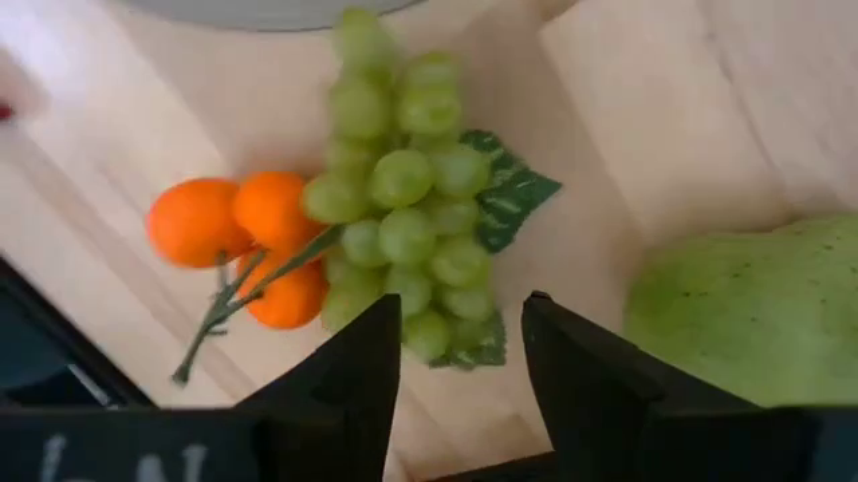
50 millimetres of clearance, enough for the green grapes at (401, 201)? Write 1 for yes and 0 for no.
=> 1
Say the depth of the green grapes at (401, 201).
=> around 140 millimetres
Along the viewing direction, how far away is the pear at (751, 315)?
=> around 134 millimetres
Estimate the real-world distance between the oranges at (241, 229) and the green grapes at (401, 201).
=> around 83 millimetres
